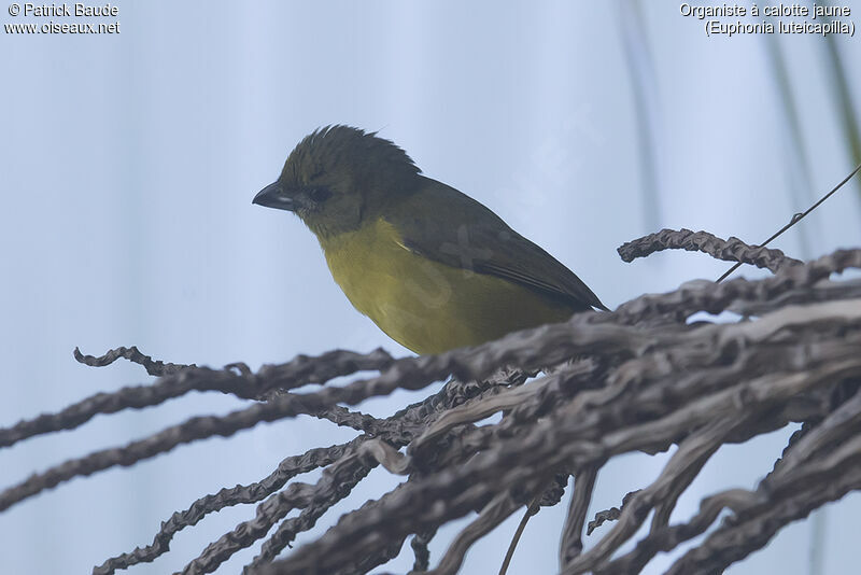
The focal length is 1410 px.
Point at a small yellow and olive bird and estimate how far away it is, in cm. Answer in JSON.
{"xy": [418, 246], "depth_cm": 29.3}
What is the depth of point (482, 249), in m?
0.30
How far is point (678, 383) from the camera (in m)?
0.15
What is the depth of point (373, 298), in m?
0.29
